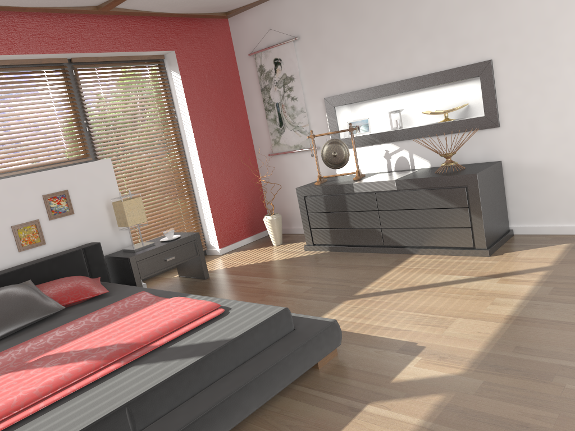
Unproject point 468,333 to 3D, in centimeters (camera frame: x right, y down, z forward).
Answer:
(91, 59, 250)

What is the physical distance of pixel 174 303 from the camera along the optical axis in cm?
271

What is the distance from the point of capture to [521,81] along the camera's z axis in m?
3.65

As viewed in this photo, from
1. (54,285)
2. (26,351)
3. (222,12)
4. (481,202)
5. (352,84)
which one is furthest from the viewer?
(222,12)

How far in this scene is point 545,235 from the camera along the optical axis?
378cm

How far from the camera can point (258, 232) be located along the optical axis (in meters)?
5.65

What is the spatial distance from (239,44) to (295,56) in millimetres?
804

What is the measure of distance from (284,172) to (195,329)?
126 inches

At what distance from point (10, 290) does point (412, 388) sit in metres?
2.42

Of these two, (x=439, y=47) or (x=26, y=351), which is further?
(x=439, y=47)

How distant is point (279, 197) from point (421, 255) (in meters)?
2.10

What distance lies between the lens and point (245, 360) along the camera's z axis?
225 cm

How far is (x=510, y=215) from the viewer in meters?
3.96

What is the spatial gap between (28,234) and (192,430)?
257 centimetres

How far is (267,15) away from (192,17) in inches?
30.0

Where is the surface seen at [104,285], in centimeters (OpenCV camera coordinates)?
(-133, 51, 362)

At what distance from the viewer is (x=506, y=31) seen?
3.63 m

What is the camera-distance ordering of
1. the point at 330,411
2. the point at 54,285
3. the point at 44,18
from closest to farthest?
1. the point at 330,411
2. the point at 54,285
3. the point at 44,18

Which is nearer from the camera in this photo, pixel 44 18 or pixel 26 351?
pixel 26 351

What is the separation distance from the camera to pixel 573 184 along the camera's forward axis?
11.8 feet

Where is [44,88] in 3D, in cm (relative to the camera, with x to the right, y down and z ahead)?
(-202, -106, 414)

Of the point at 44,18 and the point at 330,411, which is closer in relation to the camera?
the point at 330,411

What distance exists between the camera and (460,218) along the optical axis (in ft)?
12.0
